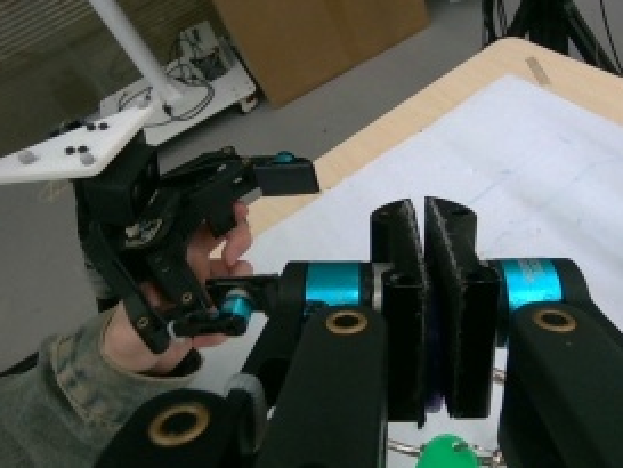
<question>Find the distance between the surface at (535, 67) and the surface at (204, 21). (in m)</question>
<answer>2.035 m or so.</answer>
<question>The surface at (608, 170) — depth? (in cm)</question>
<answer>Roughly 42.7 cm from the viewpoint.</answer>
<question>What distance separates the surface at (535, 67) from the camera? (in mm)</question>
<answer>586 mm, roughly.</answer>
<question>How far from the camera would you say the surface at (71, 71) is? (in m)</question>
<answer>I'd estimate 2.315 m.</answer>
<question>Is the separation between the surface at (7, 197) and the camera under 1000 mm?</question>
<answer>No</answer>
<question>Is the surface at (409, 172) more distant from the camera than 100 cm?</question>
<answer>No</answer>
